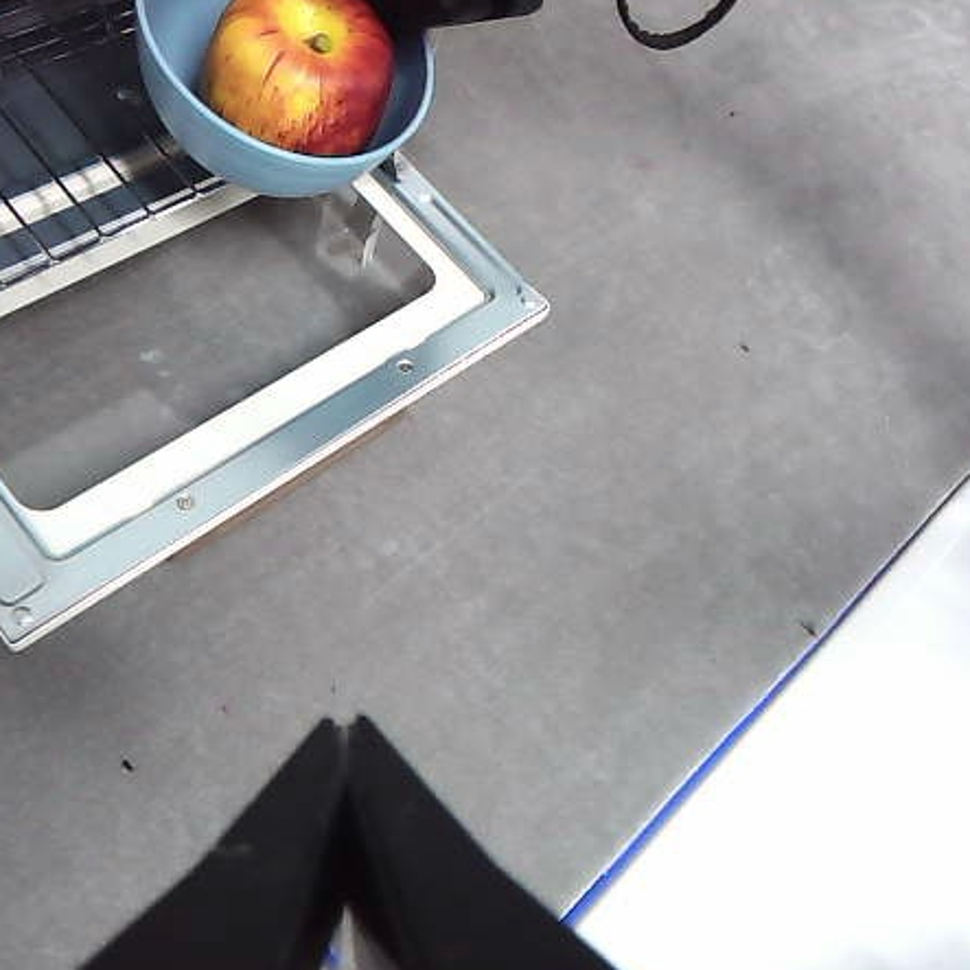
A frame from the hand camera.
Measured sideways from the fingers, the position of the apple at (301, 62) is 2.0 cm to the left.
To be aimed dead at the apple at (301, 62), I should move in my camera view up.
